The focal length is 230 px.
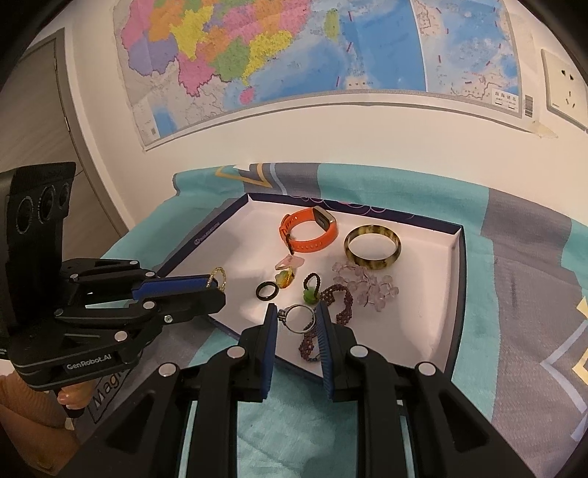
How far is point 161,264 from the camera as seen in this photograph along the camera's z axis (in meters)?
0.298

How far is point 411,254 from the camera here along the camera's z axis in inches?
8.47

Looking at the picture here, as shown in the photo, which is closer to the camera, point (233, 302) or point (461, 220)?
point (233, 302)

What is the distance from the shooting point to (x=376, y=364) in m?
0.070

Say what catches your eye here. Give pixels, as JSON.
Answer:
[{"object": "small gold beaded ring", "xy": [219, 279]}]

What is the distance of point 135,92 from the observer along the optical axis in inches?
16.16

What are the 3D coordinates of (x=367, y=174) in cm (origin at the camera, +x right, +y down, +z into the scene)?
(10.2, -11.3, 29.5)

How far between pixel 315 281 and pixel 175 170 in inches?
22.43

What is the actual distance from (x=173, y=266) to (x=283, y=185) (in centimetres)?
22.9

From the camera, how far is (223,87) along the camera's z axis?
31.2 cm

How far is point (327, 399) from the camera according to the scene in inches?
5.36

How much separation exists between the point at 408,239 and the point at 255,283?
17.4 cm

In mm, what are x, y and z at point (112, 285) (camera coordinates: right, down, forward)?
(-127, 21, 117)

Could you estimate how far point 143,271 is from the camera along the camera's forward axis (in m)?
0.134

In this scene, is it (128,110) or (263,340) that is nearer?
(263,340)

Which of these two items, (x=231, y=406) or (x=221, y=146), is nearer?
(x=231, y=406)

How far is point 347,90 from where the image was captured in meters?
0.238

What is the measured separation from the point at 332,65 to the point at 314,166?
163 millimetres
